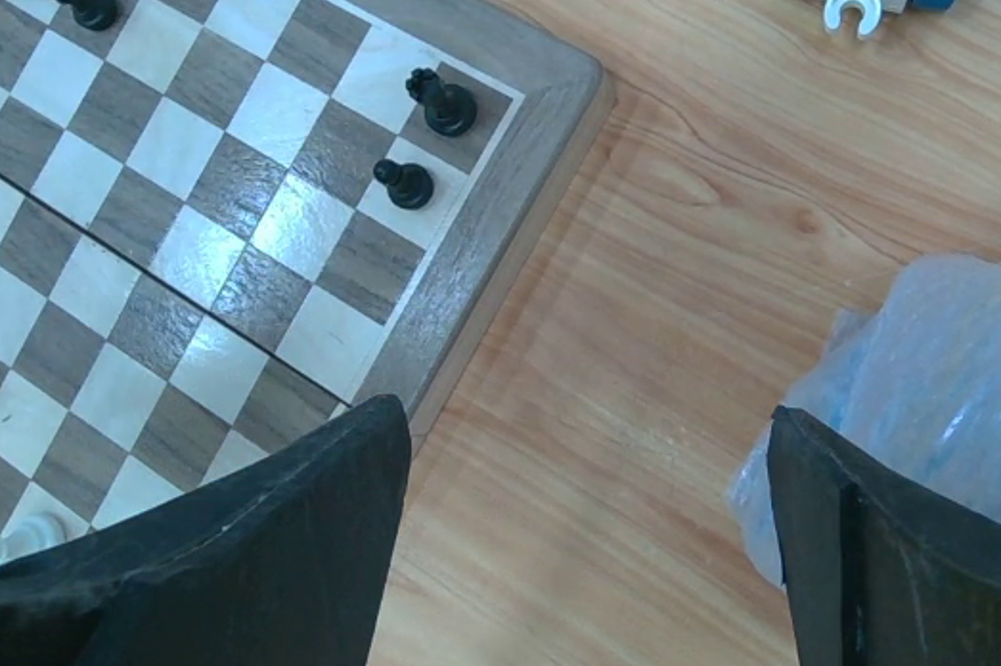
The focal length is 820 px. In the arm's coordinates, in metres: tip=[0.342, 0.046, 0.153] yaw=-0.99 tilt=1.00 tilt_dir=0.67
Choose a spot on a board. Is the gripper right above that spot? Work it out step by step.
Board: at (194, 125)
Where the gripper would land: (662, 418)
Gap right in the image ~ -0.168 m
Gap up in the image ~ 0.108 m
Image right, in the arm's axes = (cos(yaw), sin(yaw)) = (cos(-0.99), sin(-0.99)) = (0.549, -0.836)
Image up, in the arm's axes = (-sin(yaw), cos(yaw)) = (0.836, 0.549)
Move = gap right * image right + gap up * image up = -0.168 * (0.549, -0.836) + 0.108 * (0.836, 0.549) = (-0.002, 0.200) m
New position = tip + move = (0.342, 0.046) + (-0.002, 0.200) = (0.340, 0.246) m
Length of the move = sqrt((-0.002)**2 + 0.200**2) = 0.200 m
Lined up (within 0.02 m)? 0.200 >= 0.02, so no
